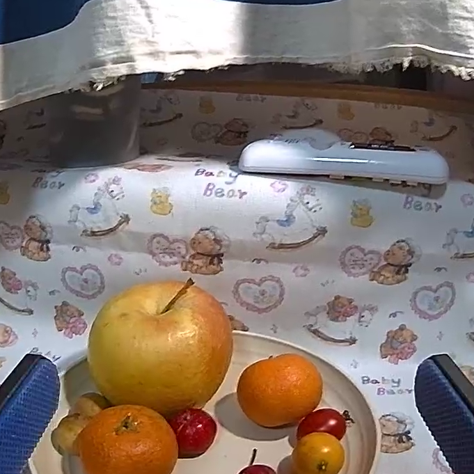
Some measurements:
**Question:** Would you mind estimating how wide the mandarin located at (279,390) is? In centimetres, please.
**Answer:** Roughly 4.9 centimetres

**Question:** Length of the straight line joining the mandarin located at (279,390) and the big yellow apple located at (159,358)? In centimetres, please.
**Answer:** Roughly 6.8 centimetres

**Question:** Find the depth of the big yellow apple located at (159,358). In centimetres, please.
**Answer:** Roughly 21.3 centimetres

